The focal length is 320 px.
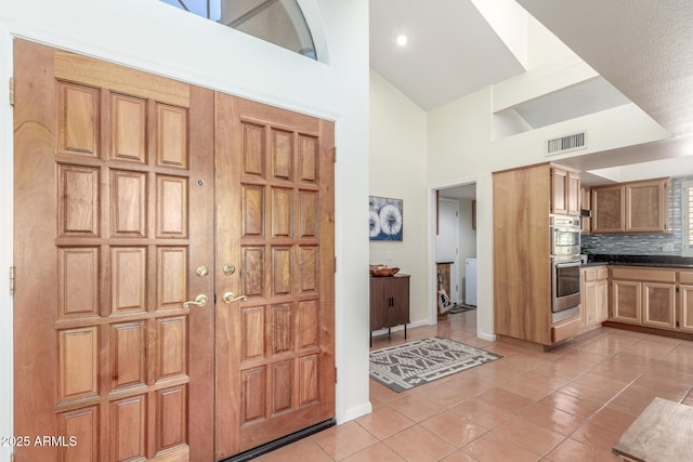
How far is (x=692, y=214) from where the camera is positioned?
4.42 m

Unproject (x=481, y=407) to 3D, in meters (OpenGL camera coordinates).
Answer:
(1.05, -1.37, -2.47)

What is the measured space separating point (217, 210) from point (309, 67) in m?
1.12

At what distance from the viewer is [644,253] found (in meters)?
4.85

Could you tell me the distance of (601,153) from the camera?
3.28m

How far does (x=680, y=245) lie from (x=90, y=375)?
6685 mm

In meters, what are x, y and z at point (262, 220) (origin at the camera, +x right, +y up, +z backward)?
(-0.51, 0.07, -1.93)

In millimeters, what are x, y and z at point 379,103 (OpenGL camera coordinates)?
(459, 1777, -4438)

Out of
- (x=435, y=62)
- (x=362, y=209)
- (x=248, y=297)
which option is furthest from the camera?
(x=435, y=62)

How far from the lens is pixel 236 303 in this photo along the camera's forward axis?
184 cm

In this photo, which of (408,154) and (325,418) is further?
(408,154)

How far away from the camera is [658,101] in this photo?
198 centimetres

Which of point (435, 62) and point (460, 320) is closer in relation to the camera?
point (435, 62)

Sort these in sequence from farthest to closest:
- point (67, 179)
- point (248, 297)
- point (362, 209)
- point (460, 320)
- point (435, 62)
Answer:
point (460, 320) > point (435, 62) > point (362, 209) > point (248, 297) > point (67, 179)

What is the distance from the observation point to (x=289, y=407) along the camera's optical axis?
6.60 feet

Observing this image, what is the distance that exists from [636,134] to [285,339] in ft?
11.9

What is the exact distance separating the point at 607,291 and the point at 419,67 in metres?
4.26

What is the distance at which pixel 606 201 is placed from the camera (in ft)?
16.4

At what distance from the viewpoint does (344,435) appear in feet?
6.89

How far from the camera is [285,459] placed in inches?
73.5

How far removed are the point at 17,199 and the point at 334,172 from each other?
1575 mm

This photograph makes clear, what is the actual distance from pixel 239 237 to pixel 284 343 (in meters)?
0.72

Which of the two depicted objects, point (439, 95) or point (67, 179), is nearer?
point (67, 179)
